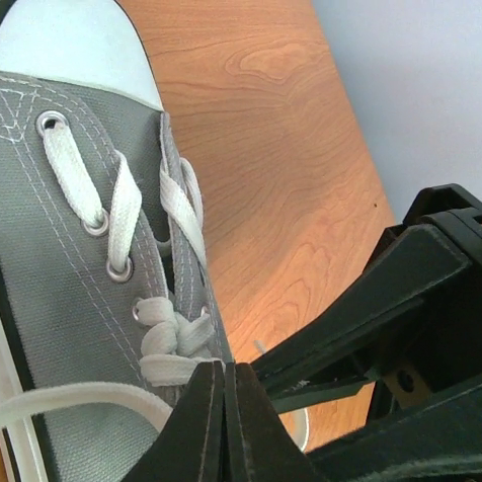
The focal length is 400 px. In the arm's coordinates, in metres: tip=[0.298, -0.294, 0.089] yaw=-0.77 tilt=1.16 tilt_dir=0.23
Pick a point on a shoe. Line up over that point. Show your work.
Shoe: at (60, 194)
Spot straight below the gripper: (122, 395)
Gap right in the picture ≈ -0.029 m
Gap up in the picture ≈ 0.058 m
Picture right, in the arm's axes = (cos(yaw), sin(yaw)) = (cos(-0.77), sin(-0.77)) = (0.718, -0.696)
Picture up, in the arm's axes = (-sin(yaw), cos(yaw)) = (0.696, 0.718)
Move = gap right × picture right + gap up × picture up = -0.029 × (0.718, -0.696) + 0.058 × (0.696, 0.718) = (0.020, 0.062) m
Goal = tip + move = (0.298, -0.294) + (0.020, 0.062) = (0.318, -0.232) m
Length of the move = √(0.020² + 0.062²) = 0.065 m
Already lined up (within 0.02 m)? 0.065 ≥ 0.02, so no
